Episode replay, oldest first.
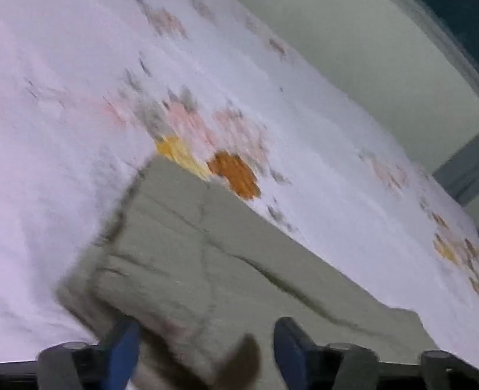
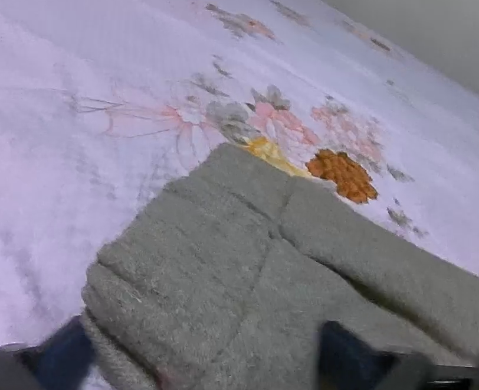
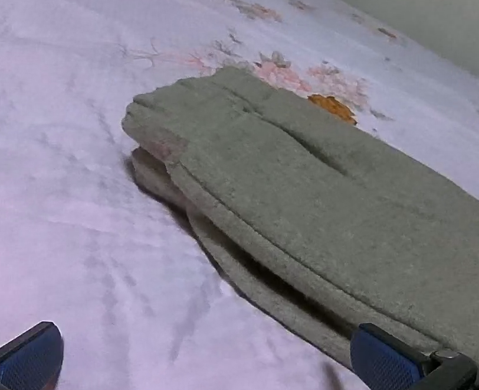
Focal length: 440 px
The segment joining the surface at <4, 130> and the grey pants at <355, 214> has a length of 18.8 centimeters.
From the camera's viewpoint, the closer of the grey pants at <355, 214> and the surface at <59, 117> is the grey pants at <355, 214>.
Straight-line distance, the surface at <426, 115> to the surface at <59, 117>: 46.4 centimeters.
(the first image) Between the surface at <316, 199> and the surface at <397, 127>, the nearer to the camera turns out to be the surface at <316, 199>.
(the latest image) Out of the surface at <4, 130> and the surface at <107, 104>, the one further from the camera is the surface at <107, 104>.
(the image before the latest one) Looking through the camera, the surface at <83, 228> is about 18.0 centimeters away.
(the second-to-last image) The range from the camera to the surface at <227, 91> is 36.4 centimeters.
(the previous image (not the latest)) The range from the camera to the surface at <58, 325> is 13.9 centimeters.
